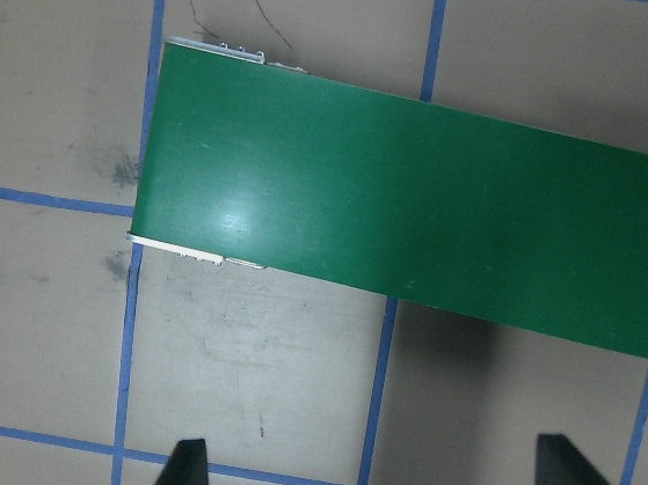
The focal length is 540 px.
Prompt: Is the gap between the camera and the surface at (463, 87) smaller than 0.7m?
Response: yes

Prompt: How far is it from the surface at (393, 7) over to the surface at (246, 267), in metres?
Response: Roughly 0.264m in a straight line.

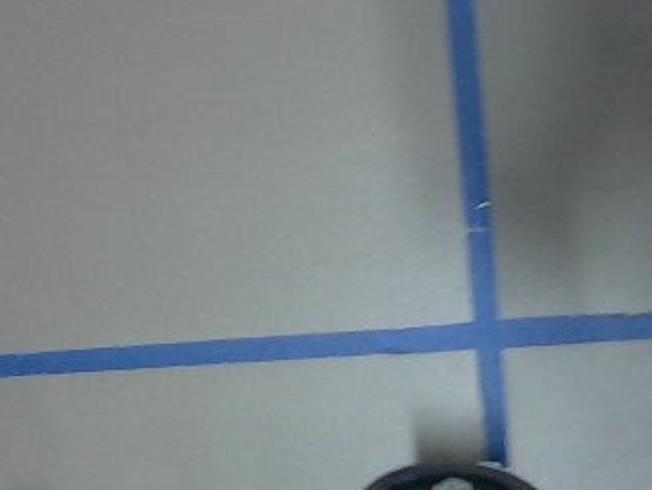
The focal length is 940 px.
Prompt: Is the gap between the camera and the surface at (66, 371) smaller than 0.8m?
Response: yes

Prompt: How far is it from the surface at (261, 389) over to the surface at (533, 474), in metres?
Response: Roughly 0.110m in a straight line.

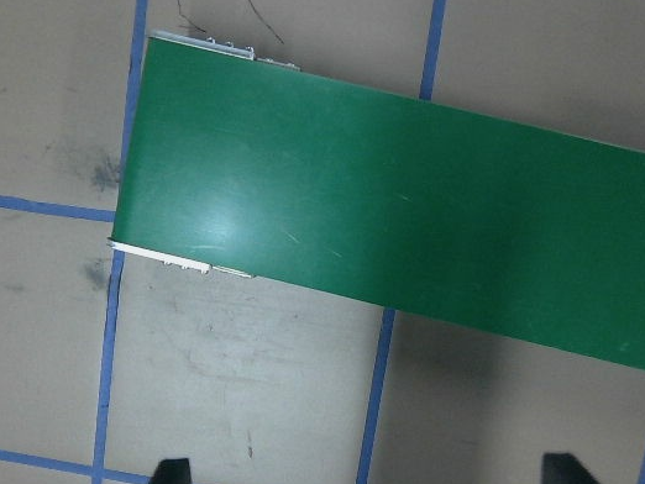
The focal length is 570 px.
Prompt: Is the gap between the camera and the surface at (129, 424) smaller than 0.8m?
Response: yes

Prompt: How far is it from the surface at (32, 443) over to the surface at (309, 164), in metres?
Response: Roughly 0.373m in a straight line.

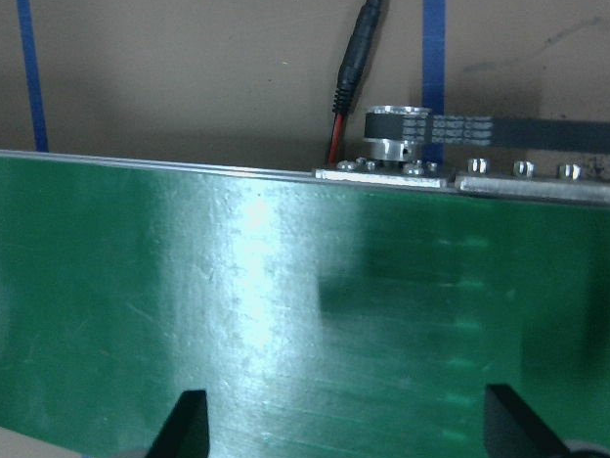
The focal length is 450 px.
Prompt: Is the gap between the camera and the surface at (587, 223) smaller than 0.3m?
Response: yes

Prompt: How far is it from the surface at (497, 388) over to the surface at (587, 223), in metres?
Response: Roughly 0.058m in a straight line.

